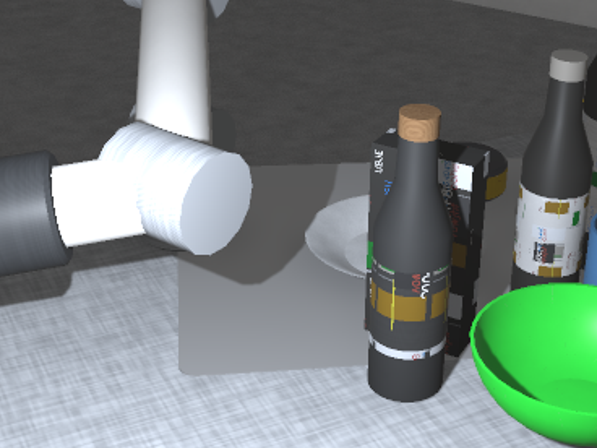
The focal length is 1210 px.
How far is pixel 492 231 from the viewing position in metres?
1.18

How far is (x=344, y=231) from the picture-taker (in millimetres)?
1162

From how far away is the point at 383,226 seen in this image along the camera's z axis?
884 millimetres

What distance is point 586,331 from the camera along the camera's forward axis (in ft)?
3.21

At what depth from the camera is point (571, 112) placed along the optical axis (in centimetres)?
96.9

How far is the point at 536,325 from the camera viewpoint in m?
0.98

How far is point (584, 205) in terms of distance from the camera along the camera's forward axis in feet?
3.29
